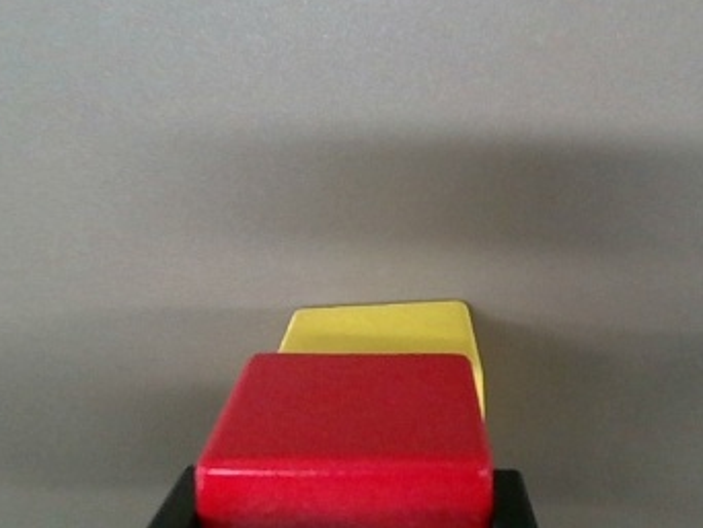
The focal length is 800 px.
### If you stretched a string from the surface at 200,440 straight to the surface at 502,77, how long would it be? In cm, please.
13.5 centimeters.

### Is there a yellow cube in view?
Yes.

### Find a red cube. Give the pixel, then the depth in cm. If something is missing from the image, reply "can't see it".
340,520, 13.2 centimeters

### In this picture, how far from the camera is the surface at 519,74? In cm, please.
20.2 centimeters.

